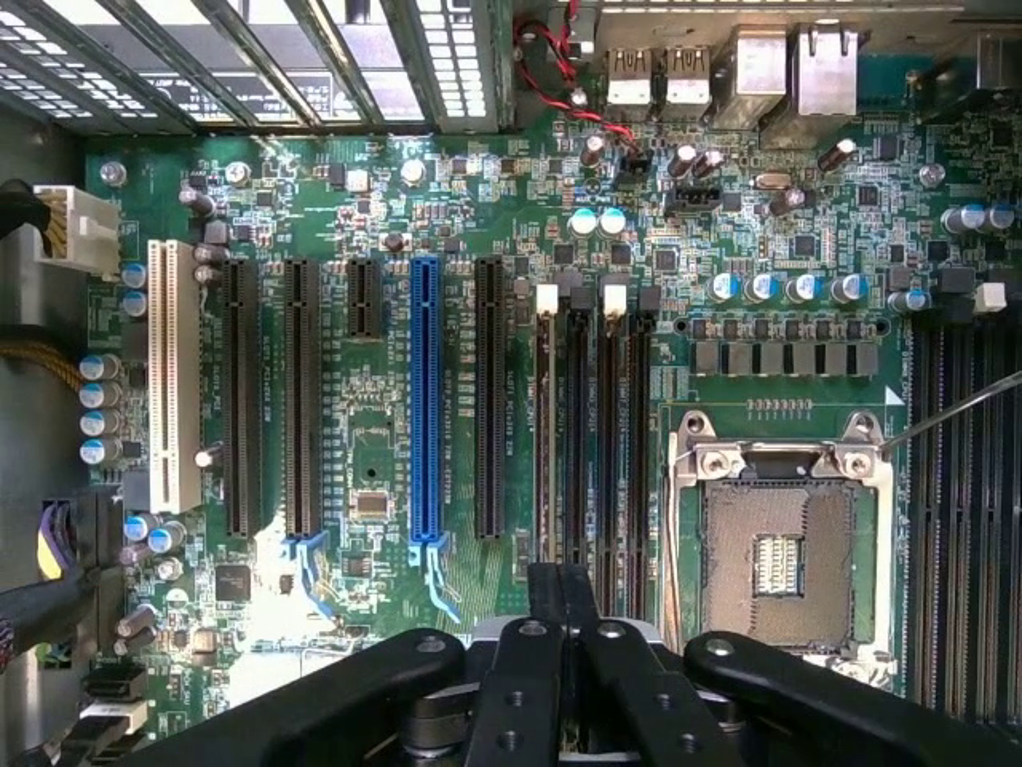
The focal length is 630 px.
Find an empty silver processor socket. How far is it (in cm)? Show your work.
Location: (783, 544)
Edges: (696, 540), (889, 542)
Span in pixels = sqrt((889 - 696)**2 + (542 - 540)**2) = 193 px
True span ~ 6.5 cm
Distance from the camera = focal length * true span / span in pixels = 630 * 6.5 / 193 = 21.2 cm
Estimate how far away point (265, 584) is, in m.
0.212
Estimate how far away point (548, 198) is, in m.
0.207
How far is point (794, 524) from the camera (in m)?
0.207
